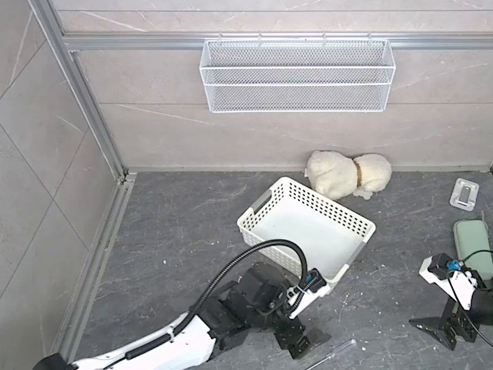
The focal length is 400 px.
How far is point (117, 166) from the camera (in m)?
1.225
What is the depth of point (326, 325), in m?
0.916
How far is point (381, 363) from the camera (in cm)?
86.3
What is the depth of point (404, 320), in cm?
92.7
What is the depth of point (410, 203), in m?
1.160
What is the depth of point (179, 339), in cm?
53.6
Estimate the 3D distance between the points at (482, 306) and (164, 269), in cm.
74.5
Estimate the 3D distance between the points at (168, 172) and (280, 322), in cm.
71.4
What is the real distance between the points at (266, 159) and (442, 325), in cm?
77.3
